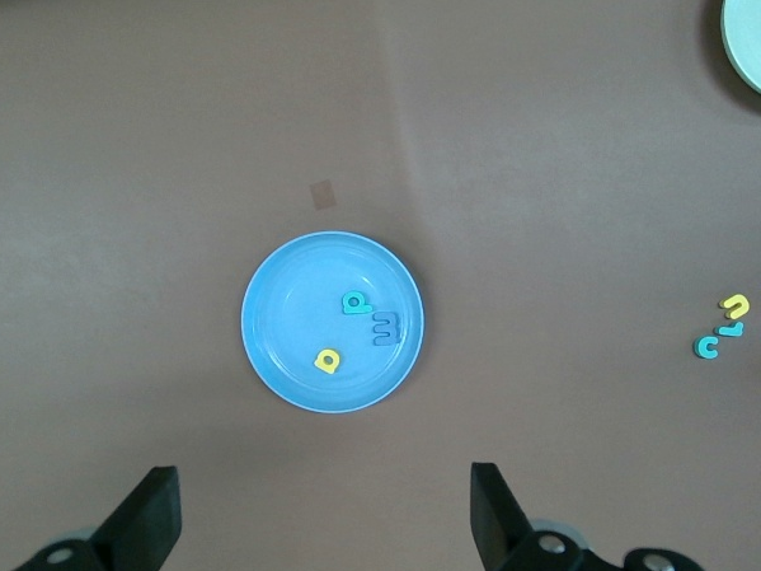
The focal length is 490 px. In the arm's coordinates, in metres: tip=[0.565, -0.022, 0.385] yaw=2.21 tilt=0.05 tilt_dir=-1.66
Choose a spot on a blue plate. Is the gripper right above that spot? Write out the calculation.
Blue plate: pixel (333, 317)
Spot straight below the gripper: (363, 324)
Gap right in the image ≈ -0.033 m
Gap up in the image ≈ 0.009 m
Image right, in the arm's axes = (cos(yaw), sin(yaw)) = (cos(2.21), sin(2.21)) = (-0.597, 0.803)
Image up, in the arm's axes = (-sin(yaw), cos(yaw)) = (-0.803, -0.597)
Move = gap right · image right + gap up · image up = -0.033 · (-0.597, 0.803) + 0.009 · (-0.803, -0.597) = (0.012, -0.032) m
New position = tip + move = (0.565, -0.022) + (0.012, -0.032) = (0.577, -0.054) m
Distance to move = √(0.012² + (-0.032)²) = 0.034 m
Lined up (within 0.02 m)? 0.034 ≥ 0.02, so no
